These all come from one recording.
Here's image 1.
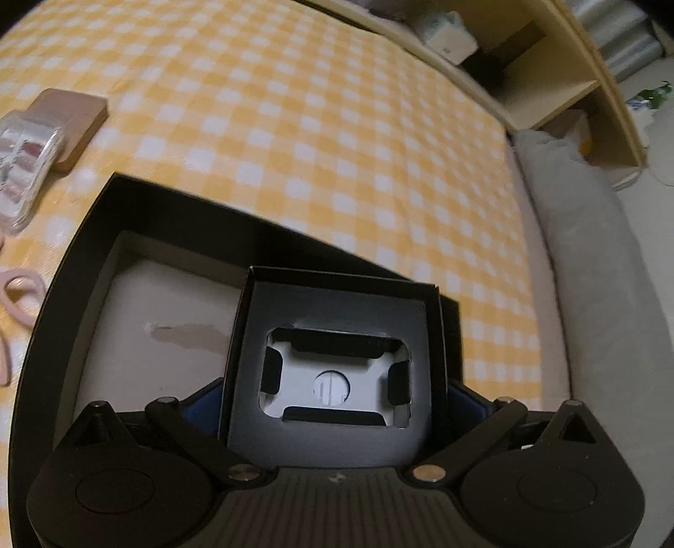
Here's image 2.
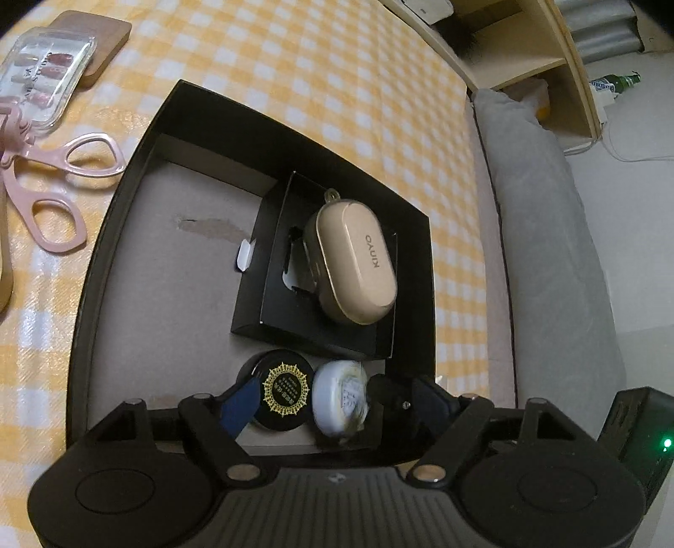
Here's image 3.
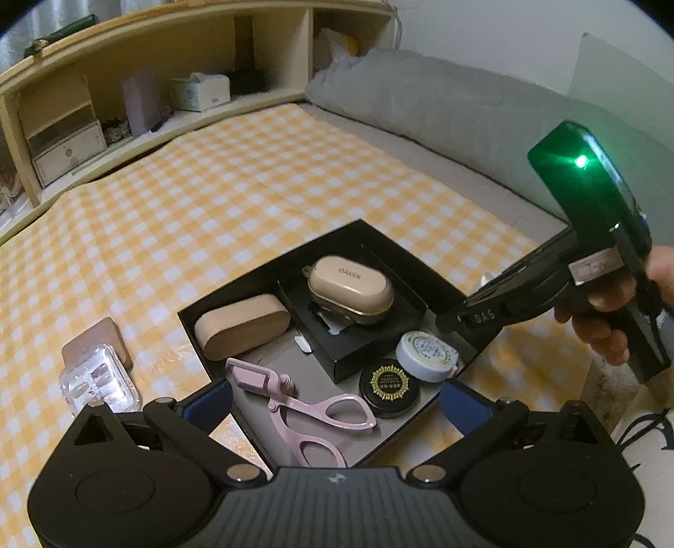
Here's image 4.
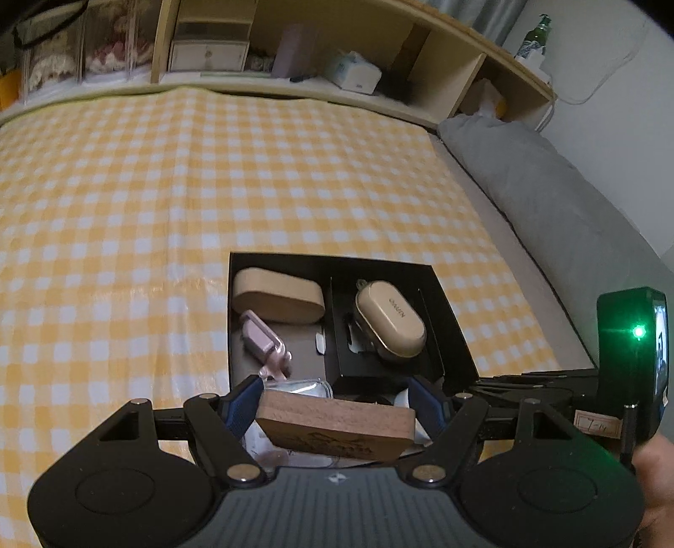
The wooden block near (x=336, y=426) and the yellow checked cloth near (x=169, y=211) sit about 32 cm from each other.
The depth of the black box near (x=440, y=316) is 28 cm.
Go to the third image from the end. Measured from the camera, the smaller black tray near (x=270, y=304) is 17 cm away.
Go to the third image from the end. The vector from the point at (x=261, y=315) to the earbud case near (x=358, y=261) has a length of 6 cm.
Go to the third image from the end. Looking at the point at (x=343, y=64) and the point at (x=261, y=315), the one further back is the point at (x=343, y=64).
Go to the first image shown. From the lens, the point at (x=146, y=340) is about 15 cm away.
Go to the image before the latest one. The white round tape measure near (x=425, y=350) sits 25 cm from the camera.
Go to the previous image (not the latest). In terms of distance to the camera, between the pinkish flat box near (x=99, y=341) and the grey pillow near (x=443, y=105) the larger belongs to the grey pillow.
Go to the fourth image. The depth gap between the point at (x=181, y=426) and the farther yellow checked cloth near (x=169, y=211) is 23 cm.
